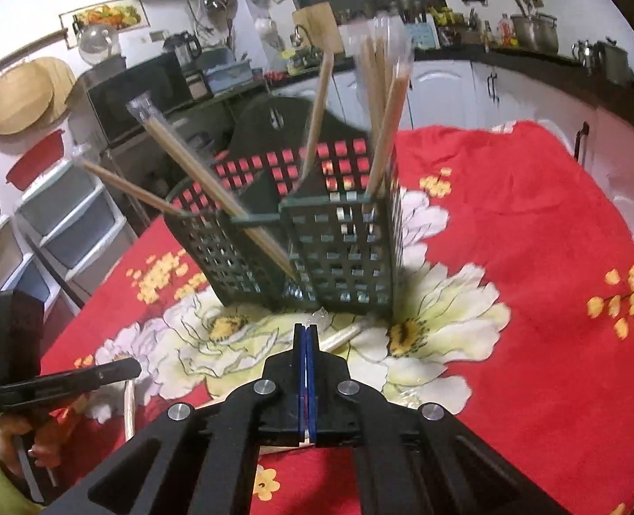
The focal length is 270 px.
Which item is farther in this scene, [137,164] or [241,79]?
[241,79]

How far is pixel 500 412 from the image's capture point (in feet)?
0.380

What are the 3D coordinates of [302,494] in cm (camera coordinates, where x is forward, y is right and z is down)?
(11.5, -0.7, 14.0)

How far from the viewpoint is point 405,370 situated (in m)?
0.161

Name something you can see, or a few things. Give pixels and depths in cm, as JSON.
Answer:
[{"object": "green caddy", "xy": [343, 259], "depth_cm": 17.1}, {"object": "chopstick", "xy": [347, 332], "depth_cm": 19.0}]

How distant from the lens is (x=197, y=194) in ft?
0.746

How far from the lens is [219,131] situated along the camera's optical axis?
1662 millimetres

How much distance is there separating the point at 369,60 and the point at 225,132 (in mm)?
1787

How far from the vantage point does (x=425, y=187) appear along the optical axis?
1.019 feet

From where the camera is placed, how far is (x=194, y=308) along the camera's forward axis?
262 millimetres

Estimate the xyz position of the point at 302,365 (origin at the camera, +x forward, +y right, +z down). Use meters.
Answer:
(0.095, -0.005, 0.040)

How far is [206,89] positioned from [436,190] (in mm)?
1307

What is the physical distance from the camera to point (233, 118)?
174.9cm

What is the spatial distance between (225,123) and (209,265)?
185.5 centimetres

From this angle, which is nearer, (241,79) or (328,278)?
(328,278)

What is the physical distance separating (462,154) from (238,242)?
0.346 meters

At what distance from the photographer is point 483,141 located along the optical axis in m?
0.366

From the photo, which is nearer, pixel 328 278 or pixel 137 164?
pixel 328 278
